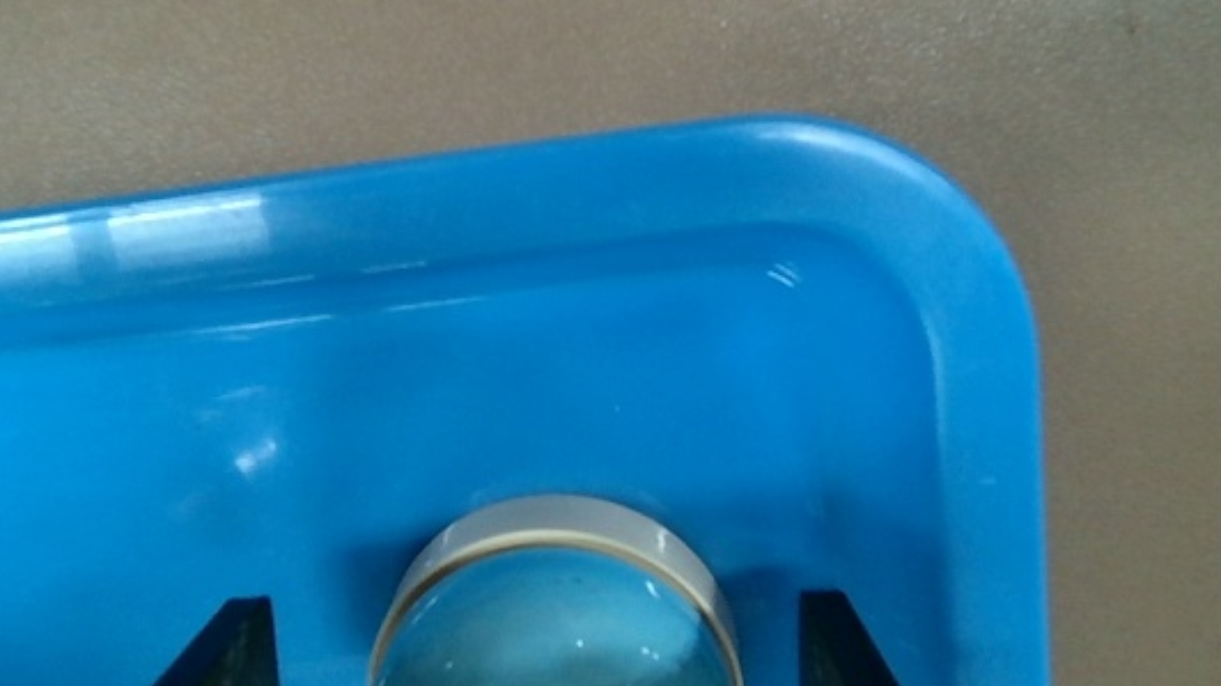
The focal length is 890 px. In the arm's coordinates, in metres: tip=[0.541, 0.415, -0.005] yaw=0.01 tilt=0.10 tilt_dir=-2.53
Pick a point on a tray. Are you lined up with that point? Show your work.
Tray: pixel (138, 409)
Where the gripper would land: (536, 608)
Gap right in the image ≈ -0.070 m
Gap up in the image ≈ 0.040 m
Image right, in the arm's axes = (cos(yaw), sin(yaw)) = (cos(0.01), sin(0.01)) = (1.000, 0.010)
Image up, in the arm's axes = (-sin(yaw), cos(yaw)) = (-0.010, 1.000)
Move = gap right × image right + gap up × image up = -0.070 × (1.000, 0.010) + 0.040 × (-0.010, 1.000) = (-0.070, 0.039) m
Goal = tip + move = (0.541, 0.415) + (-0.070, 0.039) = (0.471, 0.454) m
Distance to move = √((-0.070)² + 0.039²) = 0.080 m
Lined up (within 0.02 m)? 0.080 ≥ 0.02, so no
